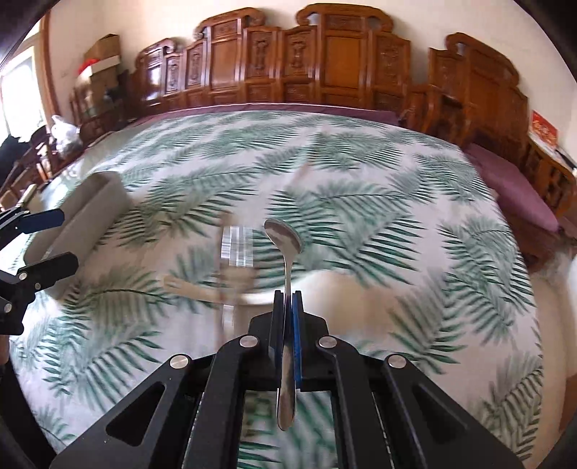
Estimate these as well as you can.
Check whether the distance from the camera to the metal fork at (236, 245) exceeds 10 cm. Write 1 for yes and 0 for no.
1
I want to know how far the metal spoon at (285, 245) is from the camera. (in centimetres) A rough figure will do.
16
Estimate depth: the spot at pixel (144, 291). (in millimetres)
179
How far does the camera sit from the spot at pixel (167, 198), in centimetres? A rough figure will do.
28
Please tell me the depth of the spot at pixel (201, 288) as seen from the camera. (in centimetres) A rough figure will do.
18
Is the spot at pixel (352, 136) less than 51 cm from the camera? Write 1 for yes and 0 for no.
1
